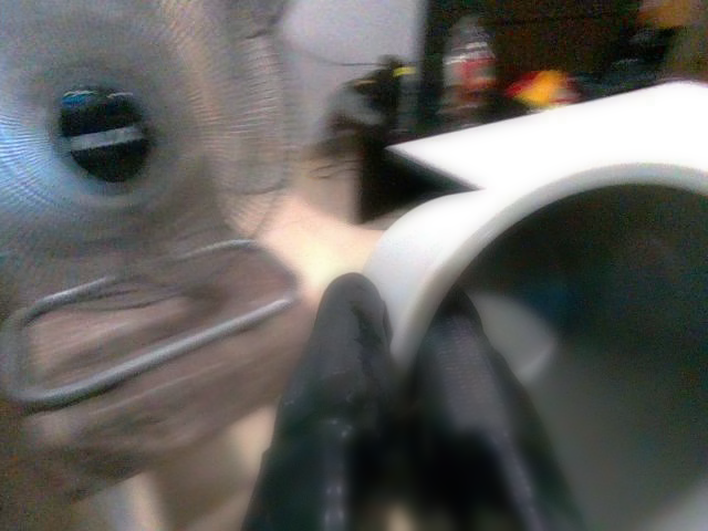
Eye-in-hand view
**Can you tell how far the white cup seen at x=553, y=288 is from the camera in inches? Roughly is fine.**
6

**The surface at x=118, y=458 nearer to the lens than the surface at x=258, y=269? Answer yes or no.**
Yes

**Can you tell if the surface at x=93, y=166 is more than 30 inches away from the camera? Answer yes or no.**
No

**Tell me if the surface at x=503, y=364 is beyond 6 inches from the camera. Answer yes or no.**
No

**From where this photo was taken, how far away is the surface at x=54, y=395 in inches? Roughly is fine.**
21

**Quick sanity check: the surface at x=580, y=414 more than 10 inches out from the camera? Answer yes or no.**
No

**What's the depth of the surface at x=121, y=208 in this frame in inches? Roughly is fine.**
19

